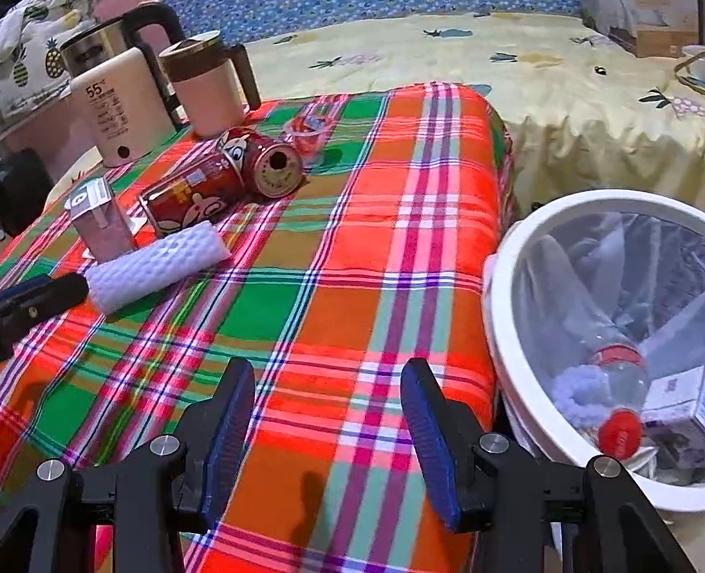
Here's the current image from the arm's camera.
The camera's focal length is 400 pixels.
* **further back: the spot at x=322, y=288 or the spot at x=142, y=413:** The spot at x=322, y=288
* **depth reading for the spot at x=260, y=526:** 0.15 m
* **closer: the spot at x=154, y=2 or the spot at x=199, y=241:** The spot at x=199, y=241
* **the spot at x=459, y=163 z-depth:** 0.32 m
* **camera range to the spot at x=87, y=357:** 0.23 m
